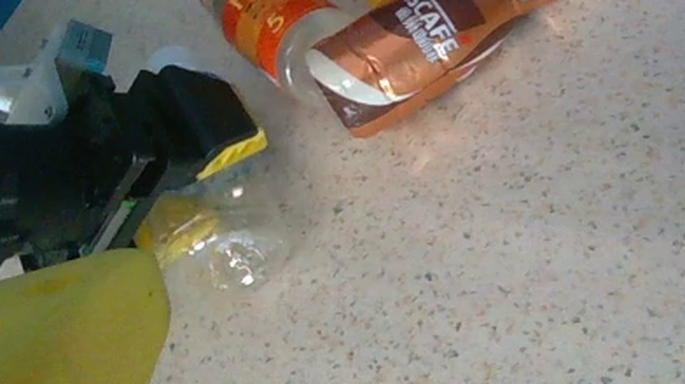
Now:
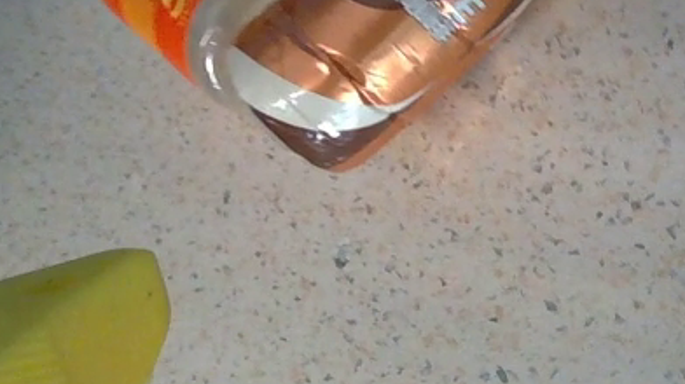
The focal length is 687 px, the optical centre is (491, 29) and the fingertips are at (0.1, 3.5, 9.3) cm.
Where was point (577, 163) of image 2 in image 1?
[497, 154]
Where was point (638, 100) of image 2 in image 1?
[539, 120]
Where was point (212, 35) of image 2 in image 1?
[293, 48]
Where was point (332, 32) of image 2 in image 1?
[373, 46]
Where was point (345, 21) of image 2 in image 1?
[381, 41]
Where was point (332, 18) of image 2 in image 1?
[375, 38]
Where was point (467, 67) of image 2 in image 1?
[442, 91]
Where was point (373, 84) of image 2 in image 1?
[388, 81]
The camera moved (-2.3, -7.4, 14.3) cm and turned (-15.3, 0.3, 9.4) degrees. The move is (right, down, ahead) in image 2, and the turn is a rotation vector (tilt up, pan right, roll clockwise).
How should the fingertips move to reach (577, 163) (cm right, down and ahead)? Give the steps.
Same point in image 1: (497, 154)
Lens distortion: small
With the camera's turn undone = (497, 154) rotated by (15.3, -0.3, -9.4) degrees = (498, -32)
Shift in y = -32 - 163 = -195 px
Pixels from centre = -32 - 29 = -61 px
Depth = (focal length * move down - pixels from centre * move ahead) / shift = (687 * (-7.4) - (-61) * 14.3) / (-195) = (-5083.8 - (-872.3)) / (-195) = -4211.5 / (-195) = 21.6 cm
Right of the camera = (x - centre x) * depth / focal length = (577 - 491) * 21.6 / 687 = 2.7 cm
Down from the camera = (y - centre y) * depth / focal length = (163 - 29) * 21.6 / 687 = 4.2 cm
Offset = (right, down, depth) - fingertips = (2.7, 4.2, 21.6) - (0.1, 3.5, 9.3) = (2.6, 0.7, 12.3) cm
Between the fingers? no
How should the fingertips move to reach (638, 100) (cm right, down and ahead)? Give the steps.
Same point in image 1: (539, 120)
Lens distortion: small
With the camera's turn undone = (539, 120) rotated by (15.3, -0.3, -9.4) degrees = (535, -73)
Shift in y = -73 - 100 = -173 px
Pixels from centre = -73 - 29 = -102 px
Depth = (focal length * move down - pixels from centre * move ahead) / shift = (687 * (-7.4) - (-102) * 14.3) / (-173) = (-5083.8 - (-1458.6)) / (-173) = -3625.2 / (-173) = 21.0 cm
Right of the camera = (x - centre x) * depth / focal length = (638 - 491) * 21.0 / 687 = 4.5 cm
Down from the camera = (y - centre y) * depth / focal length = (100 - 29) * 21.0 / 687 = 2.2 cm
Offset = (right, down, depth) - fingertips = (4.5, 2.2, 21.0) - (0.1, 3.5, 9.3) = (4.4, -1.3, 11.7) cm
Between the fingers? no
